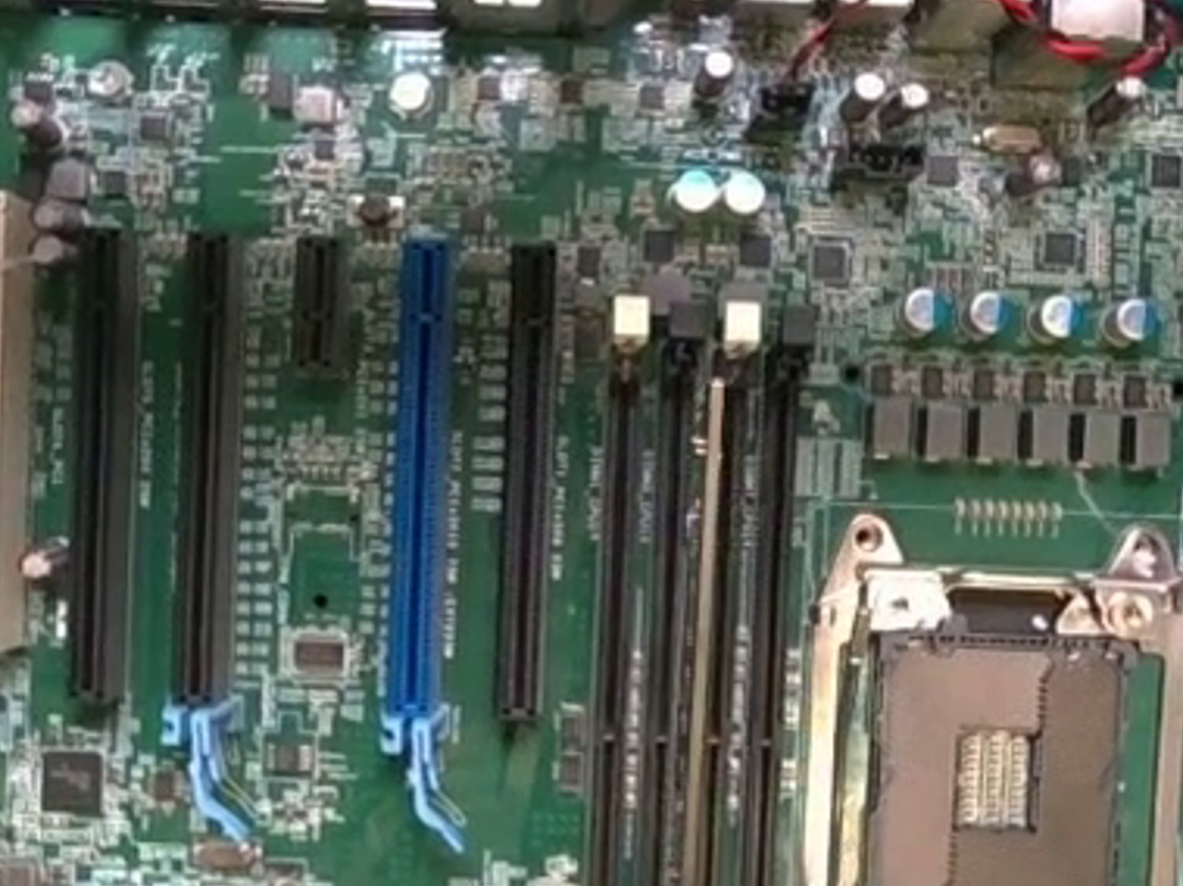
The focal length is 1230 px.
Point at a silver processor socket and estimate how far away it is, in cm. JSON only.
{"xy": [994, 765], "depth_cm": 24.6}
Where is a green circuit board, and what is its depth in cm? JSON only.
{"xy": [310, 110], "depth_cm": 23.9}
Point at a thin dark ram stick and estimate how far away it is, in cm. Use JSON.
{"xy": [697, 669], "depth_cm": 24.1}
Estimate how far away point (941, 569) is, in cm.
24.4
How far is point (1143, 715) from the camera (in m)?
0.247
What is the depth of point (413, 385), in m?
0.234
